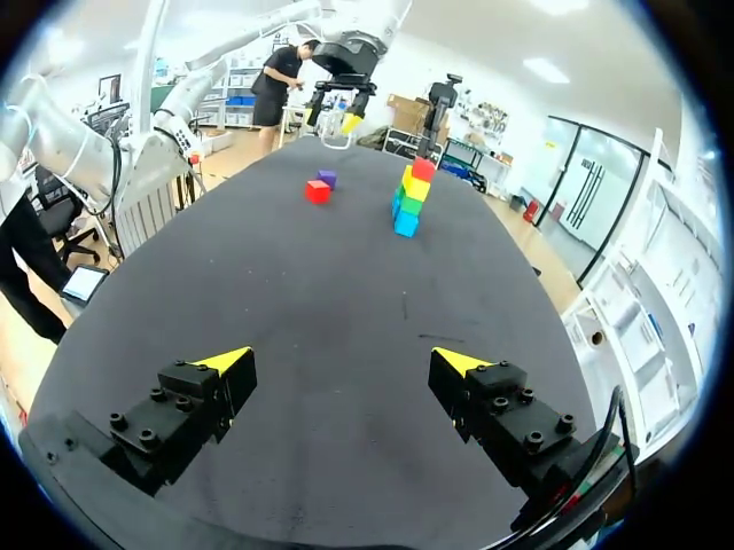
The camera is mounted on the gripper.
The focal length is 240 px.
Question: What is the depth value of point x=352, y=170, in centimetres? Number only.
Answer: 57.4

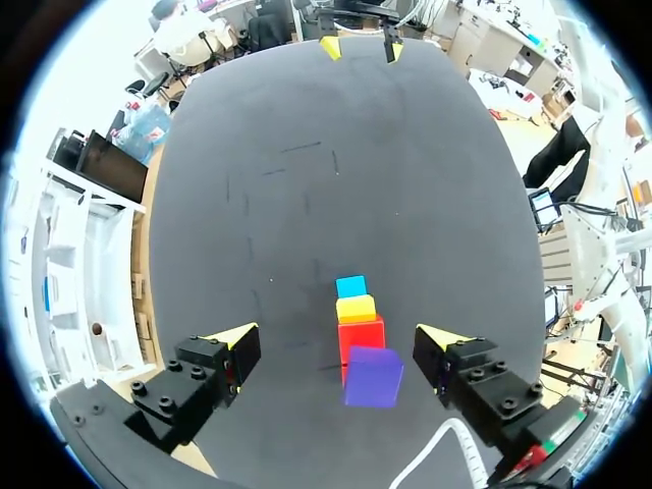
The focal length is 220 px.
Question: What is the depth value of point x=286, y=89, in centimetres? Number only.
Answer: 31.1

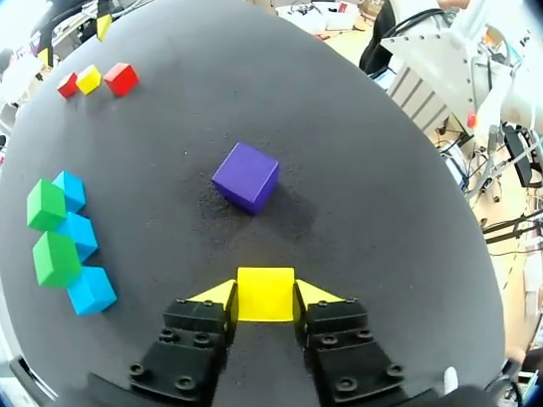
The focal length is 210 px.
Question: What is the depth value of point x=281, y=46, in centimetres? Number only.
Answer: 20.5

